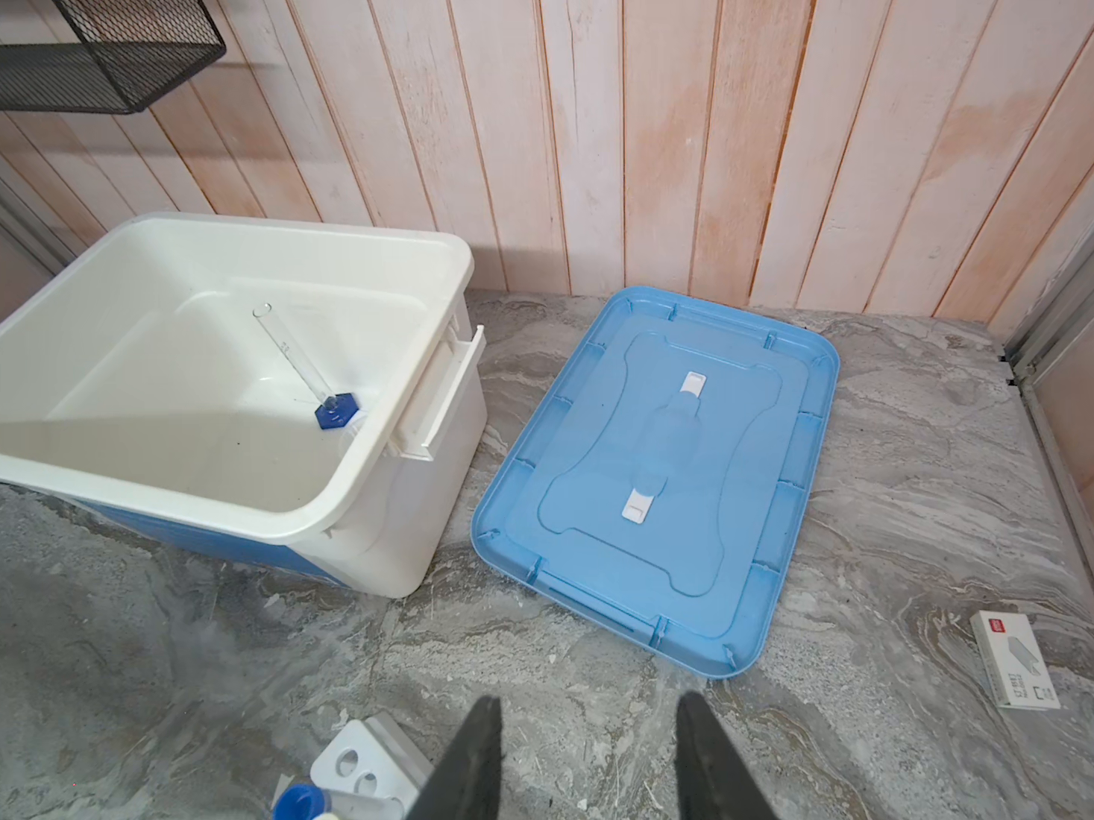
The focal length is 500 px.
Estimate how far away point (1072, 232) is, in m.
0.44
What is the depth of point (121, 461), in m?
0.43
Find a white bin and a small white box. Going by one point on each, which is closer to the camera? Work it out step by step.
White bin: at (132, 402), depth ≈ 43.2 cm
Small white box: at (1012, 657), depth ≈ 33.0 cm
Depths: 33.0 < 43.2
Closer to the camera: small white box
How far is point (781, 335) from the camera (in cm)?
51.2
